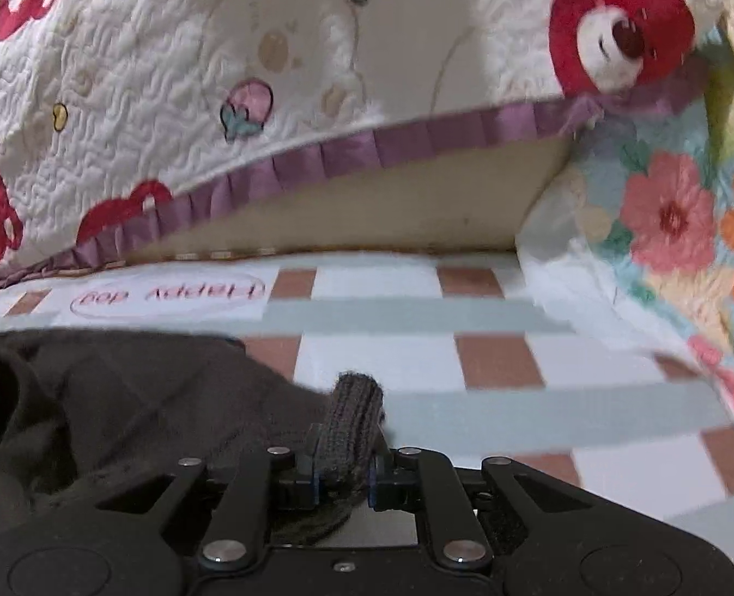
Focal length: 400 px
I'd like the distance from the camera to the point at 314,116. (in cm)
42.1cm, roughly.
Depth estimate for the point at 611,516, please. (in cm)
It's 5.8cm away.
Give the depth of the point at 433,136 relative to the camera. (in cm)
Somewhere near 41.5cm.
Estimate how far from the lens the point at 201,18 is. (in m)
It's roughly 0.362m from the lens.
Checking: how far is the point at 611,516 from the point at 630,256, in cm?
The distance is about 49.5cm.
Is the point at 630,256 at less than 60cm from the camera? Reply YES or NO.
YES
